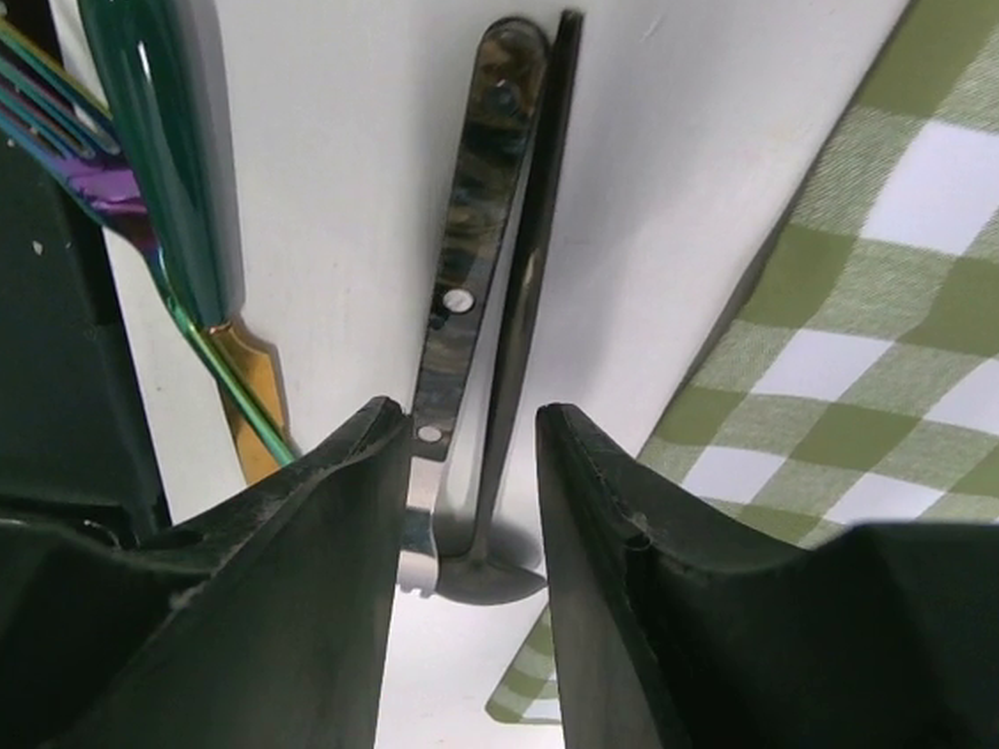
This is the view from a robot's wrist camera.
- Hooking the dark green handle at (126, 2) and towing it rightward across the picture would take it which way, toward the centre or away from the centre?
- toward the centre
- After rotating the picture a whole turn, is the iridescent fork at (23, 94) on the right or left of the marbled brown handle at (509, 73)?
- left
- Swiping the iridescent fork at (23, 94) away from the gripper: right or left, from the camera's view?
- left
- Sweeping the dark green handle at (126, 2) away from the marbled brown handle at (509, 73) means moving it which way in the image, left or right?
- left
